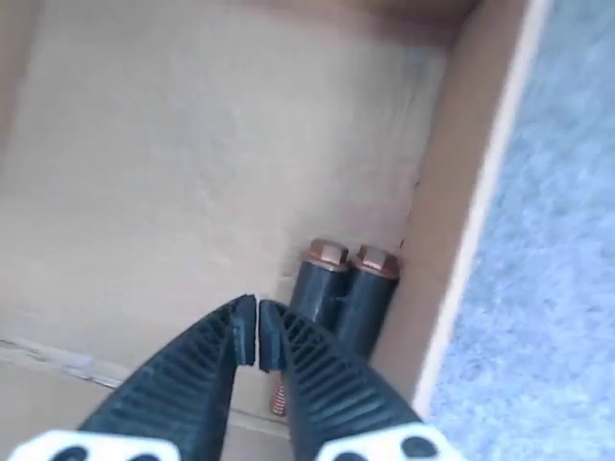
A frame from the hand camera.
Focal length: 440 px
What's the depth of the spot at pixel (195, 225) in this frame, in mm? A rough figure will do.
Answer: Roughly 188 mm.
Give me the range from the camera to the spot at pixel (486, 423). Answer in mm. A rough figure will do.
Answer: Maybe 185 mm.
For this photo, is the spot at pixel (129, 424) or the spot at pixel (481, 341) closer to the camera?
Answer: It's the spot at pixel (129, 424).
So which is further, the spot at pixel (233, 164) or the spot at pixel (294, 411)?
Answer: I'd go with the spot at pixel (233, 164).
What's the distance to the spot at pixel (507, 376) from the camera position, in mm? A rough figure will do.
Answer: Around 184 mm.
What is the true 3D distance from the spot at pixel (294, 411) to the spot at pixel (195, 225), in mm? A rough figure will do.
Answer: Roughly 116 mm.
